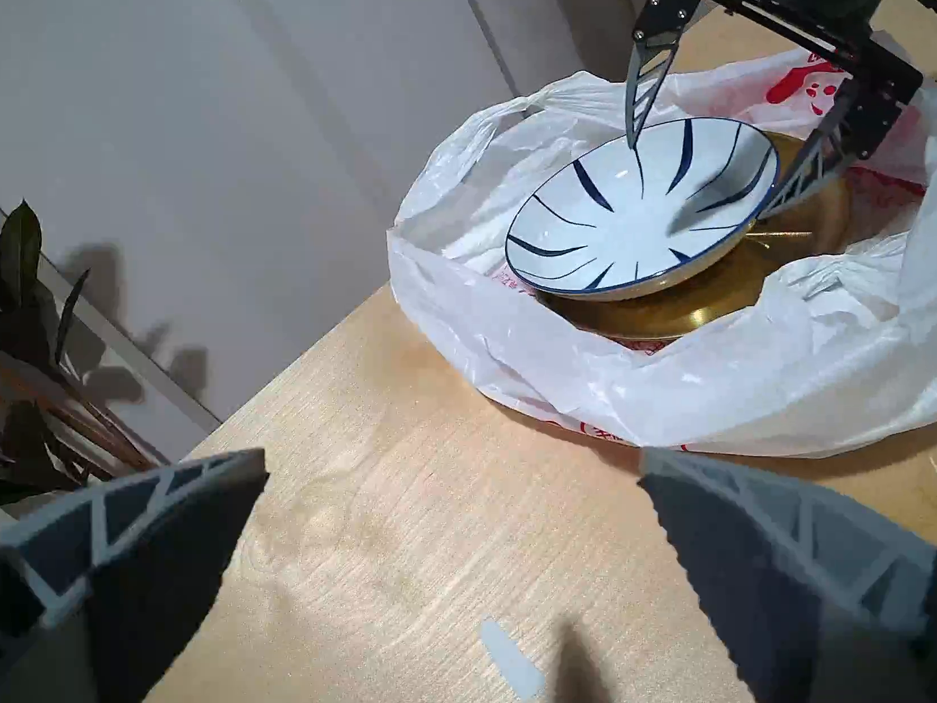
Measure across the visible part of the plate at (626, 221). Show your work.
Physical size ≈ 19.7 cm
Opposite edges: (508, 263), (778, 162)
Size in pixels = √((778 − 508)² + (263 − 162)²) = 288 px
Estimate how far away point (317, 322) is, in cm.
172.9
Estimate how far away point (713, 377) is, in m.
0.222
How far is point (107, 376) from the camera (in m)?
1.320
